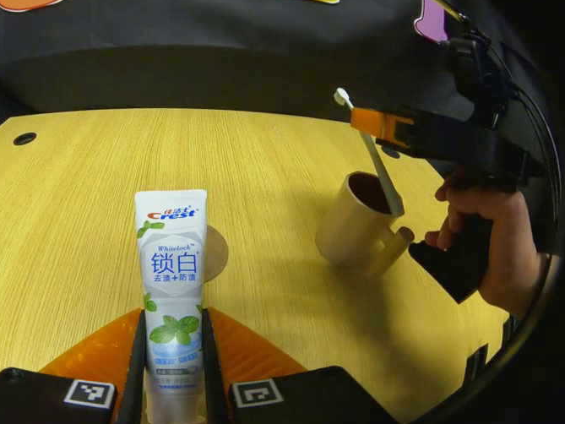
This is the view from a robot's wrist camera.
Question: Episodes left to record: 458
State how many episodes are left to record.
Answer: There are 458 episodes left to record.

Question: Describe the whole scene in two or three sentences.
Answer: A gripper at the bottom of the view holds a white tube of Crest toothpaste over a light wooden table. On the right, a hand operates another black and orange gripper that holds a toothbrush at a beige mug. Dark fabric covers the area behind the table.

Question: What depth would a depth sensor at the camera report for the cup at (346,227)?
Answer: About 28 centimeters.

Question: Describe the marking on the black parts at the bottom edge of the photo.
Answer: They carry square black-and-white fiducial-style markers.

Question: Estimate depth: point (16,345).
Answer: About 13 centimeters.

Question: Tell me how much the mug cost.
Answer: Can't tell from the photo.

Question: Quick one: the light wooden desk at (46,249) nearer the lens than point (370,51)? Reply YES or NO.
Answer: YES.

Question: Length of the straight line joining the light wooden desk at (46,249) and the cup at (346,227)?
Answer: About 33 centimeters.

